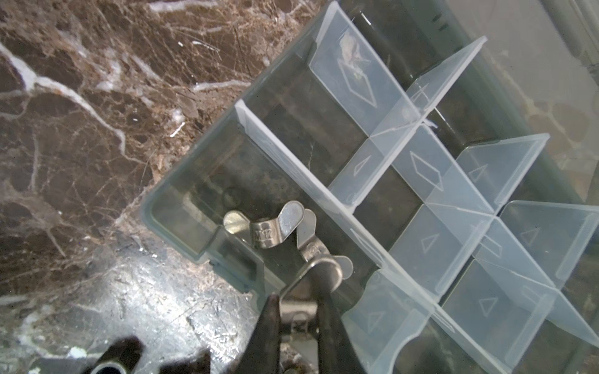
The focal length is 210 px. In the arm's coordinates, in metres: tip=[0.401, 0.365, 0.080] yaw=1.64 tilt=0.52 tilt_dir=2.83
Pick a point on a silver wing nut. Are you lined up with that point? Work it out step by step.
Silver wing nut: pixel (323, 271)
Where the gripper would land: (299, 305)
Gap right in the image ≈ 0.008 m
Gap up in the image ≈ 0.017 m
Image right, in the arm's axes = (cos(yaw), sin(yaw)) = (cos(1.64), sin(1.64)) = (-0.069, 0.998)
Image up, in the arm's axes = (-sin(yaw), cos(yaw)) = (-0.998, -0.069)
Move = gap right * image right + gap up * image up = 0.008 * (-0.069, 0.998) + 0.017 * (-0.998, -0.069) = (-0.018, 0.007) m
New position = tip + move = (0.401, 0.365) + (-0.018, 0.007) = (0.383, 0.372) m
Length of the move = sqrt((-0.018)^2 + 0.007^2) = 0.019 m
Lined up (within 0.02 m)? 0.019 < 0.02, so yes
